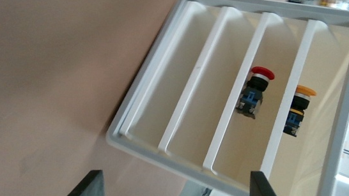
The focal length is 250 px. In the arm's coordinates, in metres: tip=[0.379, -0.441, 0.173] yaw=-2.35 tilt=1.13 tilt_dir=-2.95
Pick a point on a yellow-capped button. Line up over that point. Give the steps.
Yellow-capped button: pixel (298, 110)
Where the gripper would land: (17, 103)
Gap right in the image ≈ 0.244 m
Gap up in the image ≈ -0.098 m
Image right, in the arm's axes = (cos(yaw), sin(yaw)) = (cos(-2.35), sin(-2.35)) = (-0.703, -0.711)
Image up, in the arm's axes = (-sin(yaw), cos(yaw)) = (0.711, -0.703)
Move = gap right · image right + gap up · image up = 0.244 · (-0.703, -0.711) + (-0.098) · (0.711, -0.703) = (-0.241, -0.105) m
Target = tip + move = (0.379, -0.441) + (-0.241, -0.105) = (0.138, -0.546) m
Distance to move = √((-0.241)² + (-0.105)²) = 0.263 m
Lined up before the move (within 0.02 m)? 0.263 ≥ 0.02, so no
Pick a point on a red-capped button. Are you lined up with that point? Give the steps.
Red-capped button: pixel (255, 92)
Where the gripper would land: (17, 103)
Gap right in the image ≈ 0.231 m
Gap up in the image ≈ -0.078 m, ignoring height (the point only appears above the landing spot because of the viewpoint)
Image right, in the arm's axes = (cos(yaw), sin(yaw)) = (cos(-2.35), sin(-2.35)) = (-0.703, -0.711)
Image up, in the arm's axes = (-sin(yaw), cos(yaw)) = (0.711, -0.703)
Move = gap right · image right + gap up · image up = 0.231 · (-0.703, -0.711) + (-0.078) · (0.711, -0.703) = (-0.218, -0.109) m
Target = tip + move = (0.379, -0.441) + (-0.218, -0.109) = (0.161, -0.550) m
Distance to move = √((-0.218)² + (-0.109)²) = 0.244 m
Lined up (within 0.02 m)? 0.244 ≥ 0.02, so no
